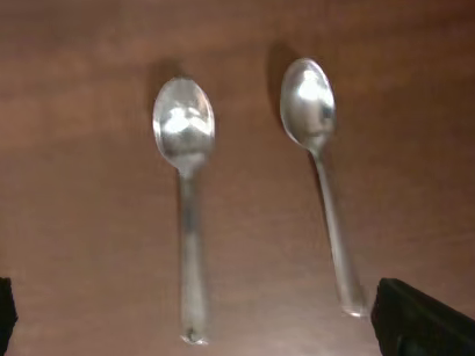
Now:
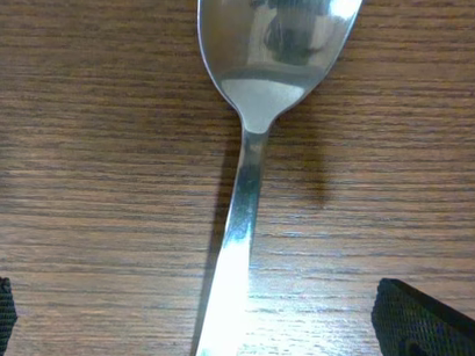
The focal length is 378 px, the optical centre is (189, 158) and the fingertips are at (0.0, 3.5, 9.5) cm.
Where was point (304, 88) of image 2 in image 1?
[201, 153]
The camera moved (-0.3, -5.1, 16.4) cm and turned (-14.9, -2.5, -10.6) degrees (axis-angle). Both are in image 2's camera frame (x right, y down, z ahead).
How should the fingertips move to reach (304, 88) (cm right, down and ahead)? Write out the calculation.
Match in image 1: (201, 153)
Lens distortion: small
Without the rotation = (201, 153) rotated by (14.9, 2.5, 10.6) degrees = (228, 56)
Shift in x = 228 - 304 = -76 px
Pixels from centre = 228 - 189 = 39 px
Depth = (focal length · move right - pixels from centre · move ahead) / shift = (378 · (-0.3) - 39 · 16.4) / (-76) = (-113.4 - 639.6) / (-76) = -753 / (-76) = 9.9 cm
Right of the camera = (x - centre x) · depth / focal length = (304 - 189) · 9.9 / 378 = 3.0 cm
Down from the camera = (y - centre y) · depth / focal length = (88 - 158) · 9.9 / 378 = -1.8 cm
From the fingertips = (right, down, depth) - fingertips = (3.0, -1.8, 9.9) - (0.0, 3.5, 9.5) = (3.0, -5.3, 0.4) cm
Is that point where the fingertips would close? no
